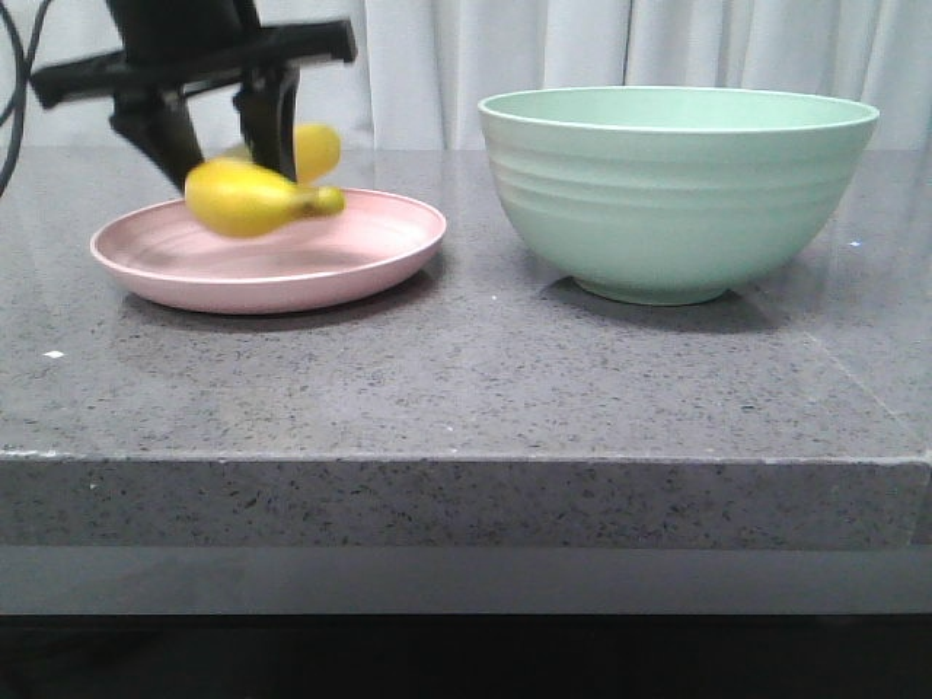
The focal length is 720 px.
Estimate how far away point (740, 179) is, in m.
0.300
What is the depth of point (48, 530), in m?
0.262
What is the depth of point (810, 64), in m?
0.802
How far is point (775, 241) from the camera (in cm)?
32.6
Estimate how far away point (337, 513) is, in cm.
25.9
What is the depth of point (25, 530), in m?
0.263
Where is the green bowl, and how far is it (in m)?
(634, 195), 0.307 m
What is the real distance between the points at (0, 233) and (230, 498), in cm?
80.4
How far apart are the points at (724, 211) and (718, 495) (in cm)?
12.4
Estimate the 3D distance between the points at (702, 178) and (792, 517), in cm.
14.0
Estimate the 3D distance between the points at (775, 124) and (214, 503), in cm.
37.6
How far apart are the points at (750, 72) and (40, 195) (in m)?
0.836
